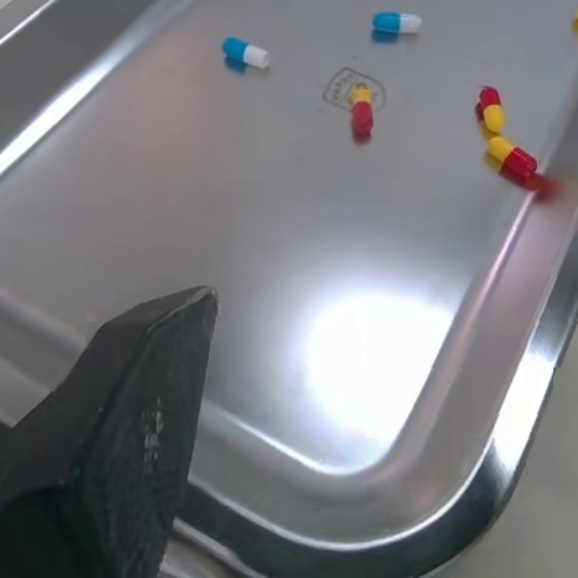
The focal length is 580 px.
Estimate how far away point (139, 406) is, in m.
0.067
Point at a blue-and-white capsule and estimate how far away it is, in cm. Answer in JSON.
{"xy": [393, 24], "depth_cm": 23.5}
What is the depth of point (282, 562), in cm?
12.0
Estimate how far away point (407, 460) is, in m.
0.154
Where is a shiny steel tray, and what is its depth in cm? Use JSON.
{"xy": [92, 170], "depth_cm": 19.8}
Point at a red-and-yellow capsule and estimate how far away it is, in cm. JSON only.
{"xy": [491, 105], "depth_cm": 21.5}
